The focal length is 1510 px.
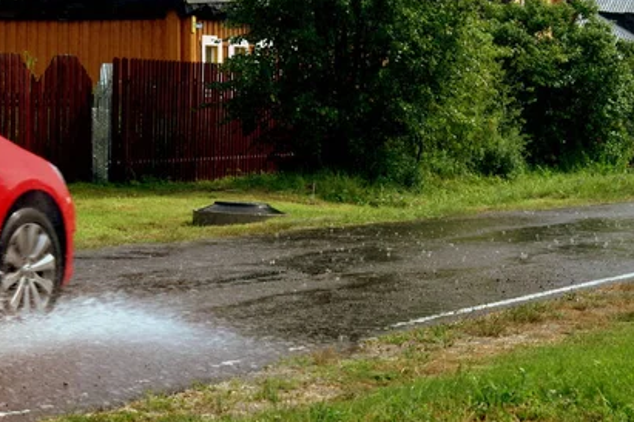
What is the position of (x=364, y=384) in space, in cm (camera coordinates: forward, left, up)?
(821, -26, -95)

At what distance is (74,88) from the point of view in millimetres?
23144

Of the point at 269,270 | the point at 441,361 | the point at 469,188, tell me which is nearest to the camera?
the point at 441,361

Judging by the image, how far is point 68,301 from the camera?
36.7 ft

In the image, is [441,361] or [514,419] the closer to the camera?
[514,419]

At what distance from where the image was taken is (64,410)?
7.36 meters

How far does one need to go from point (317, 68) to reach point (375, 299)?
40.0 feet

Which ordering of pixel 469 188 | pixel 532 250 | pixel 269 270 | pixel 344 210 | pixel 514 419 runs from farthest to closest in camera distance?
pixel 469 188, pixel 344 210, pixel 532 250, pixel 269 270, pixel 514 419

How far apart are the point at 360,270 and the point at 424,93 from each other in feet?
34.4

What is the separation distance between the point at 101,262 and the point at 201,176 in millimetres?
11039

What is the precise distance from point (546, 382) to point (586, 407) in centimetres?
33

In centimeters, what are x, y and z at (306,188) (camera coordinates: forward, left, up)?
(2314, 16, 34)

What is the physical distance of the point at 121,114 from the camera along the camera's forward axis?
77.4 ft

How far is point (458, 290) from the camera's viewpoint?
12.6 m

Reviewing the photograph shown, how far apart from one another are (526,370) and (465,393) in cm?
75

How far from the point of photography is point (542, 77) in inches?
1247

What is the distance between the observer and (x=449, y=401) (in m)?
7.11

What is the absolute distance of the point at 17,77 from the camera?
22.3 meters

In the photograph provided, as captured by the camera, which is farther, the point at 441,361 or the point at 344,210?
the point at 344,210

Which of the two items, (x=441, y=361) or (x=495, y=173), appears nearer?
(x=441, y=361)

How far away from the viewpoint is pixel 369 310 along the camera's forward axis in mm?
11277

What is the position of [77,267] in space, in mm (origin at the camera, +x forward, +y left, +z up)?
(13516, 2124, -501)

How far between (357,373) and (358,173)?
15866 mm
